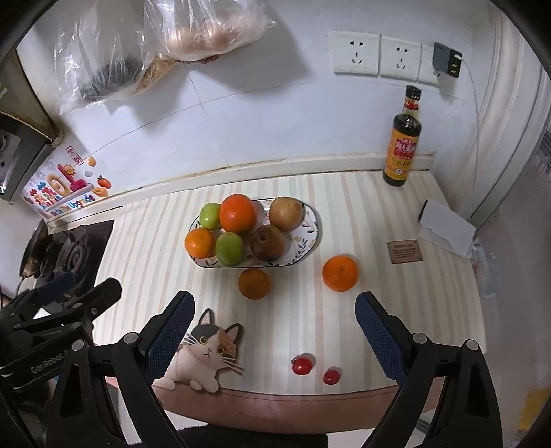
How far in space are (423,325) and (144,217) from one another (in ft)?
2.422

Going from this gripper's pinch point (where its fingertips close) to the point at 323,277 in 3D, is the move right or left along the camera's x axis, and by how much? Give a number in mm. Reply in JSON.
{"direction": "right", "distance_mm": 84}

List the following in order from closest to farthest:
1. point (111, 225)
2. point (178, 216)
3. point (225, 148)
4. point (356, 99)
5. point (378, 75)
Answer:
1. point (378, 75)
2. point (356, 99)
3. point (225, 148)
4. point (178, 216)
5. point (111, 225)

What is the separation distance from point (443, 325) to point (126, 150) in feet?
2.711

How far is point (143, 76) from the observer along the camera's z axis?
0.792 ft

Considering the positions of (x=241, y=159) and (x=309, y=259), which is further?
(x=241, y=159)

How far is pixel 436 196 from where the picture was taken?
0.420 m

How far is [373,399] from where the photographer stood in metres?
0.246

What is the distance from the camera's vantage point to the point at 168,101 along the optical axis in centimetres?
34.2

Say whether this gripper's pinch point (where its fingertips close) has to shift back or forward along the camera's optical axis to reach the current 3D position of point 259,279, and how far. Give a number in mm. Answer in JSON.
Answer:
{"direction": "forward", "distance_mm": 222}

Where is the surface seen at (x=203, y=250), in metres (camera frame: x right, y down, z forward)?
(-0.136, 0.030, 0.399)

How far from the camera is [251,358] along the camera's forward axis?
1.067ft

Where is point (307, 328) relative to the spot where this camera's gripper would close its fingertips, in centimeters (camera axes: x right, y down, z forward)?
(5.6, 12.4, 20.8)

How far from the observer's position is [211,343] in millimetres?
348

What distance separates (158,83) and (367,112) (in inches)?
17.13

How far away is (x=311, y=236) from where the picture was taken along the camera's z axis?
1.321 feet

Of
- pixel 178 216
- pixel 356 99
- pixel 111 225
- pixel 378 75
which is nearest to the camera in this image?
pixel 378 75

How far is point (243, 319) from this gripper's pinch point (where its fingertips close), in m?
0.269

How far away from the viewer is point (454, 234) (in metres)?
0.342

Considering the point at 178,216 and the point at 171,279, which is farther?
the point at 178,216

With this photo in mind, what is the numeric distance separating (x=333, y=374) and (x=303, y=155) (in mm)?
461

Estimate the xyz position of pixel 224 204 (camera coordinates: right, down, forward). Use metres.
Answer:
(-0.097, -0.060, 0.412)

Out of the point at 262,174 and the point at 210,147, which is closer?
the point at 210,147

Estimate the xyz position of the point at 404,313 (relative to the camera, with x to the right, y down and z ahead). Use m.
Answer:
(0.233, 0.142, 0.313)

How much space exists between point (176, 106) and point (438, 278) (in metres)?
0.640

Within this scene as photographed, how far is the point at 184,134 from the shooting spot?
1.386ft

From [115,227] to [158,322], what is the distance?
2.244 feet
